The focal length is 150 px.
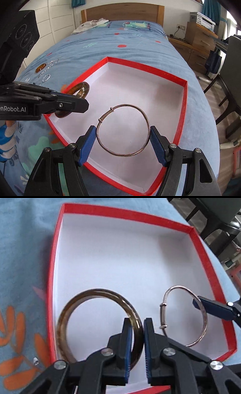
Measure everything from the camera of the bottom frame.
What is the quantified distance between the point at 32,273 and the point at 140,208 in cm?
22.0

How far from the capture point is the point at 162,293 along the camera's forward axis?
191mm

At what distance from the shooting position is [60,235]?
174 mm

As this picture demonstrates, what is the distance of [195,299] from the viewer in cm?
16.9

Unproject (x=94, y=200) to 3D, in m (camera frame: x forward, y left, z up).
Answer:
(0.224, 0.049, 0.162)

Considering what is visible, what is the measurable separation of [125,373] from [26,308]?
0.381 ft

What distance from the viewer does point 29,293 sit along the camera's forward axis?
138mm

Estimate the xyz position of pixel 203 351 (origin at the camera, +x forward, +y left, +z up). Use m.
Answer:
(0.170, -0.105, -0.076)

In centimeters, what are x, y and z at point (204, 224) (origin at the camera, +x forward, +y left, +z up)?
(137.7, -91.0, 78.2)

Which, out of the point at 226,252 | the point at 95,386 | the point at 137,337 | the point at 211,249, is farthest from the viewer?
the point at 211,249

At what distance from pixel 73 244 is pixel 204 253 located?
0.19 metres

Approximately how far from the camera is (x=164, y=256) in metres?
0.21

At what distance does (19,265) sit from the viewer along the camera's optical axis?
145 millimetres

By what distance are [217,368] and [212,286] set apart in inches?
6.72

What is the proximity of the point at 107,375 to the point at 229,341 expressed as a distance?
0.19 metres

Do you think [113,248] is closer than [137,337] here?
No

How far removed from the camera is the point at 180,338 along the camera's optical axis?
0.17 m

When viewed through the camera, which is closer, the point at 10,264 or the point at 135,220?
the point at 10,264

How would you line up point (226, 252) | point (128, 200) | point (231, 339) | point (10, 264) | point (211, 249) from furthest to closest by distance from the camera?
point (211, 249), point (226, 252), point (128, 200), point (231, 339), point (10, 264)

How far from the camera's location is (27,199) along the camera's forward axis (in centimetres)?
18.3

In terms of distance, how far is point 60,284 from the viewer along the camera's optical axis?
15.8cm

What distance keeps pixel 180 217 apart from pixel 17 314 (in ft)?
1.24

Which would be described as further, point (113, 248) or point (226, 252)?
point (226, 252)
